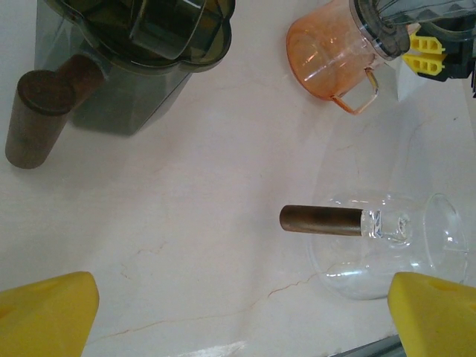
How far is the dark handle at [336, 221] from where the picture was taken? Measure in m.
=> About 0.214 meters.
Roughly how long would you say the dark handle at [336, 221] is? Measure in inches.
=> I'd guess 2.4 inches.
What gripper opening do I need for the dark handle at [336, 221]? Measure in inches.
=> roughly 0.8 inches
